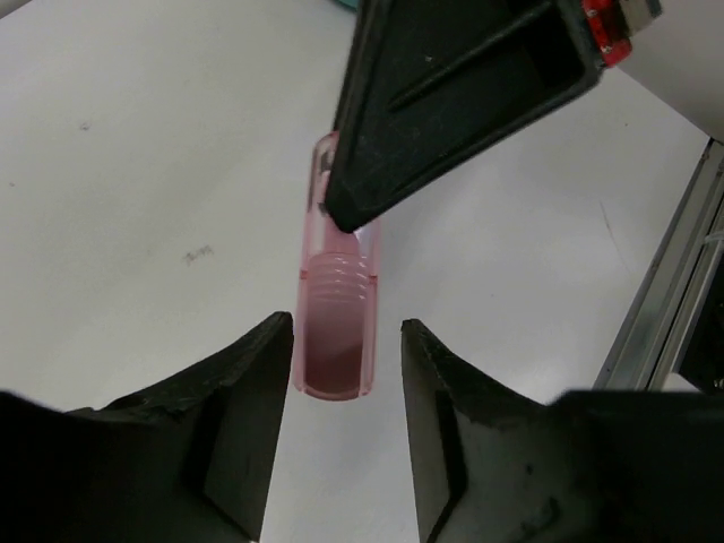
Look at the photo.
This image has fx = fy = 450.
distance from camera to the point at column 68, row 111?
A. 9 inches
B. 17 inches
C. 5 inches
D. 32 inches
B
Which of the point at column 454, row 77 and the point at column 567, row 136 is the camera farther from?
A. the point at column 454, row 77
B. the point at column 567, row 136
B
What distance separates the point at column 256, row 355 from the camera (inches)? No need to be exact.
4 inches
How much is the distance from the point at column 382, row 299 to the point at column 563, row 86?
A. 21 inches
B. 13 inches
B
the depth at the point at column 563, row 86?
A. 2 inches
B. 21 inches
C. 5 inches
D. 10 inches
C
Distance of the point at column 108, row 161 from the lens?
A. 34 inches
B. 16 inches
B
